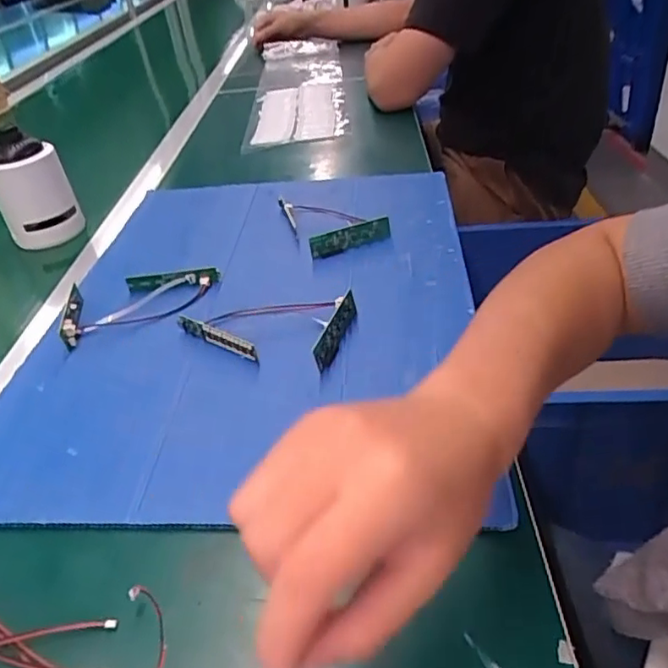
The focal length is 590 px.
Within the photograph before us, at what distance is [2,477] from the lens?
38.2 cm

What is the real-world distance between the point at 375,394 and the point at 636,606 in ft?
0.711

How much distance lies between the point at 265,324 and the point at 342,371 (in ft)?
0.286

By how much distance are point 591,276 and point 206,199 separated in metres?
0.511

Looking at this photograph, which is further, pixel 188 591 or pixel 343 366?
pixel 343 366

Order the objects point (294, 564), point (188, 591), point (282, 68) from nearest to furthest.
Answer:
point (294, 564) < point (188, 591) < point (282, 68)

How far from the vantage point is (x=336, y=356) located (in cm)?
44.2

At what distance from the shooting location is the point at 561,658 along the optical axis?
26.8 cm

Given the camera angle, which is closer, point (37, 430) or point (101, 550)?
point (101, 550)

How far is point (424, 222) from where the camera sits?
584 millimetres

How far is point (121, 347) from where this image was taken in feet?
1.547

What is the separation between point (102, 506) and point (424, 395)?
0.787 ft

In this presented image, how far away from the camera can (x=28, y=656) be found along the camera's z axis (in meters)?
0.287

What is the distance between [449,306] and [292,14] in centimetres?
108.3

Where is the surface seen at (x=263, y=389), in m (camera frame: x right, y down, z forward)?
(-0.052, 0.041, 0.439)

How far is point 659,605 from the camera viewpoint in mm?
367

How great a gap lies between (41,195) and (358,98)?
1.663 ft

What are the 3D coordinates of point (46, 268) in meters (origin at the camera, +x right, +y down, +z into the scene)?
(-0.322, -0.073, 0.662)

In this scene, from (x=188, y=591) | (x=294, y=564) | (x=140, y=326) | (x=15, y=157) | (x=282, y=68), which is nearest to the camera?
(x=294, y=564)

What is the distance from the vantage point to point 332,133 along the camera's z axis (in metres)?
0.817

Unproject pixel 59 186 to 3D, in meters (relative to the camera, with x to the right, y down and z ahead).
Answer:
(-0.296, -0.159, 0.638)

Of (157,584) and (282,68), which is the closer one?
(157,584)

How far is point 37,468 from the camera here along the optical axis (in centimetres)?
39.1
